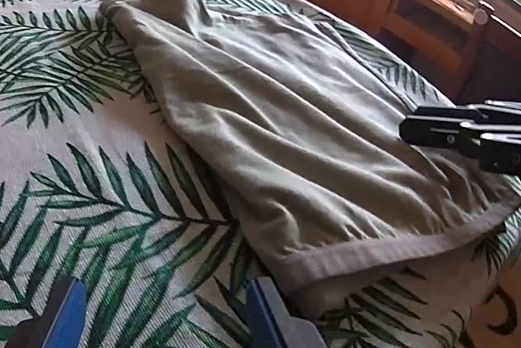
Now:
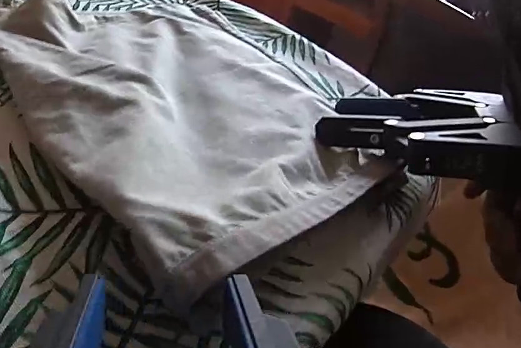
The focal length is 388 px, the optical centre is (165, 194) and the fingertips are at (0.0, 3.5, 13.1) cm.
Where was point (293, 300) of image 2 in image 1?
[411, 336]
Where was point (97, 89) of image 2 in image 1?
[238, 92]
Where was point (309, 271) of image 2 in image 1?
[425, 309]
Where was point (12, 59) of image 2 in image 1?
[156, 46]
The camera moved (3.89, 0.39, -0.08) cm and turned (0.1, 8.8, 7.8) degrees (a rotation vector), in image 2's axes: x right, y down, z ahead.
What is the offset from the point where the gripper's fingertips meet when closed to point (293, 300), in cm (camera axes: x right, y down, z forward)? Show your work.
Match in image 1: (411, 336)
Lens distortion: too large to triangulate
Estimated depth ≈ 15.1 cm
Right of the camera ≈ 5.4 cm
Down from the camera ≈ 4.4 cm
From the fingertips = (right, down, depth) - fingertips = (5.4, 4.4, 15.1) - (0.0, 3.5, 13.1) = (5.4, 0.9, 2.0) cm
If I closed now, would that point be between the fingertips? no
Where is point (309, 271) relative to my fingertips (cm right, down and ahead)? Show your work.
Match in image 1: (425, 309)
Lens distortion: too large to triangulate
Estimated depth ≈ 16.2 cm
Right of the camera ≈ 6.4 cm
Down from the camera ≈ 3.4 cm
From the fingertips = (right, down, depth) - fingertips = (6.4, 3.4, 16.2) - (0.0, 3.5, 13.1) = (6.4, -0.1, 3.1) cm
If I closed now, would that point be between the fingertips? no
